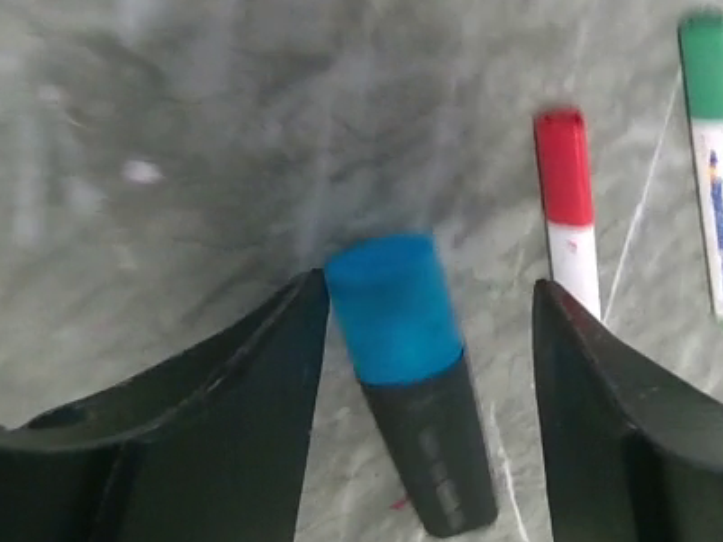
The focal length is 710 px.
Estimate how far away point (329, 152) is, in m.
0.151
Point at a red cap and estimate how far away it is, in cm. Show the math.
Location: (559, 128)
Edge pixels: (557, 109), (570, 224)
Size in pixels = sqrt((570 - 557)^2 + (224 - 109)^2) = 116 px
Real size: about 3.1 cm
Distance from the camera = focal length * real size / size in pixels = 710 * 3.1 / 116 = 19.0 cm
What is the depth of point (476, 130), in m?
0.169
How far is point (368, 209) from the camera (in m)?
0.162
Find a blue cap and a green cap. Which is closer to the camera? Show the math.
Blue cap: at (386, 281), depth: about 15.5 cm
Green cap: at (704, 35), depth: about 18.9 cm
Depths: 15.5 < 18.9
Answer: blue cap
